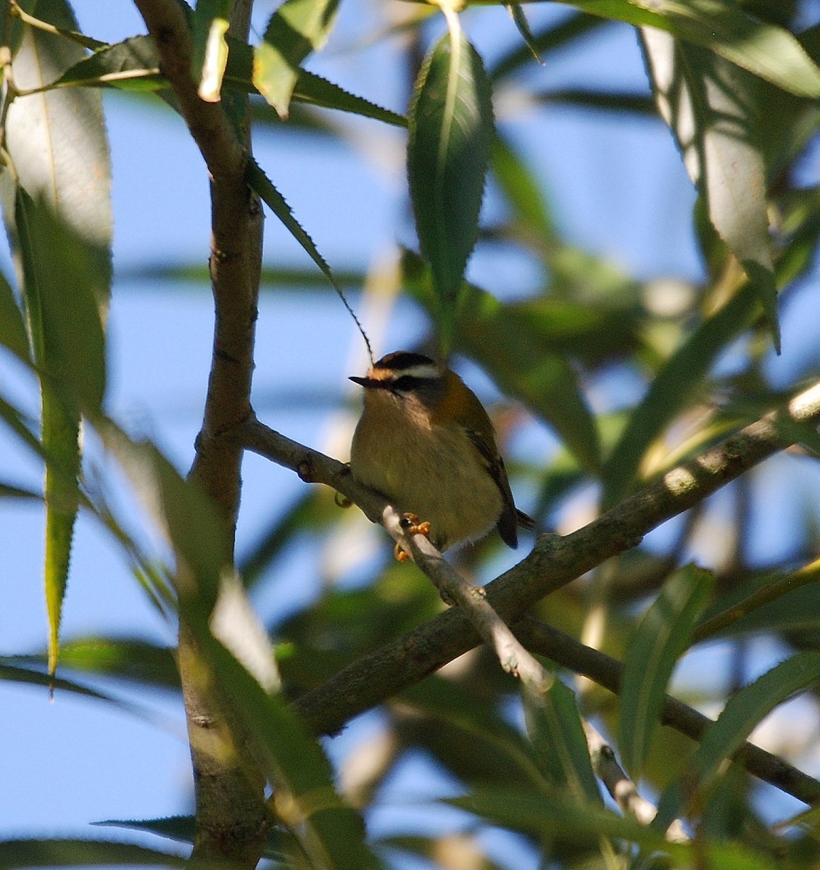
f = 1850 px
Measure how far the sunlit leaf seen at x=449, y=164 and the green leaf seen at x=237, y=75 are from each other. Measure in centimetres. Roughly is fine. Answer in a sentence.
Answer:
Going straight from the sunlit leaf seen at x=449, y=164 to the green leaf seen at x=237, y=75 covers 7 cm.
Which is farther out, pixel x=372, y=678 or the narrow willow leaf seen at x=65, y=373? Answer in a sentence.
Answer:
Between pixel x=372, y=678 and the narrow willow leaf seen at x=65, y=373, the more distant from the lens is pixel x=372, y=678.
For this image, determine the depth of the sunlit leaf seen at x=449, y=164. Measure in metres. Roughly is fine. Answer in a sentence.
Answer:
The depth of the sunlit leaf seen at x=449, y=164 is 0.51 m.
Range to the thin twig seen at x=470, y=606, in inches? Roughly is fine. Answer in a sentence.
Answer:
The distance between the lens and the thin twig seen at x=470, y=606 is 18 in.
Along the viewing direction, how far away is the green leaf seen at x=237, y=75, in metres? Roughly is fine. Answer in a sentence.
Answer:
The green leaf seen at x=237, y=75 is at a depth of 0.52 m.
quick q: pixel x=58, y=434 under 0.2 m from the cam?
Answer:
no
